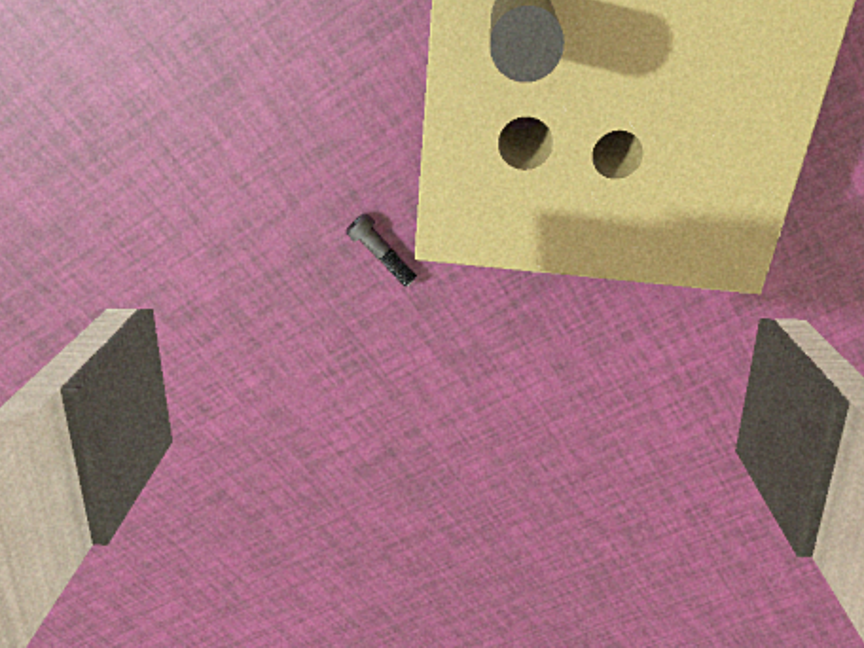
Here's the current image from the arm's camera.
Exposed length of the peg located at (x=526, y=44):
2.8 cm
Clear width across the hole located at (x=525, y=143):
1.2 cm
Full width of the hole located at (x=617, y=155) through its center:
1.1 cm
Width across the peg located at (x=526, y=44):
1.2 cm
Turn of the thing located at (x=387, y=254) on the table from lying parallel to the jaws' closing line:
50°
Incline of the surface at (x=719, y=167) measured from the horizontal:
0°
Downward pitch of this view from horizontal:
59°
